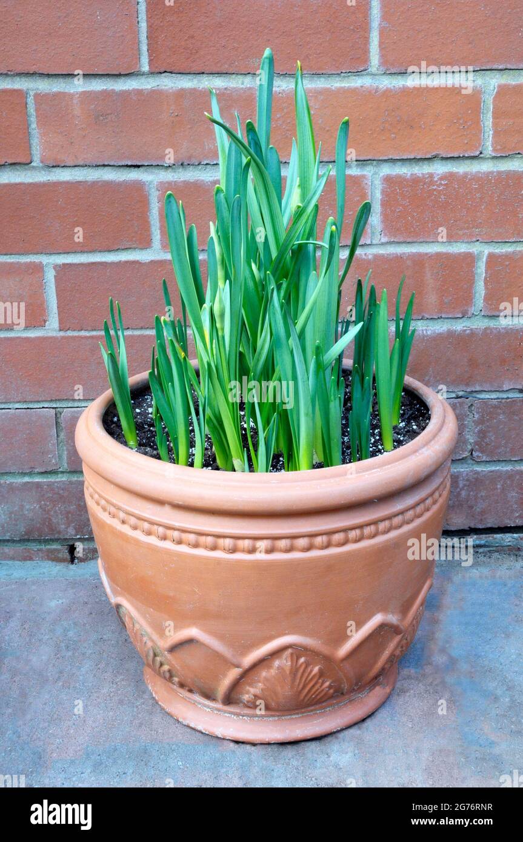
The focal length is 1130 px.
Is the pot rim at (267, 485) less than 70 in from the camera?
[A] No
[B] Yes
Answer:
B
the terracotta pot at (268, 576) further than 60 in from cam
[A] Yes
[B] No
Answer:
B
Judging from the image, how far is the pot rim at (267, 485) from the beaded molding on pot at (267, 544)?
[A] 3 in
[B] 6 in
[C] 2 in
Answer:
C
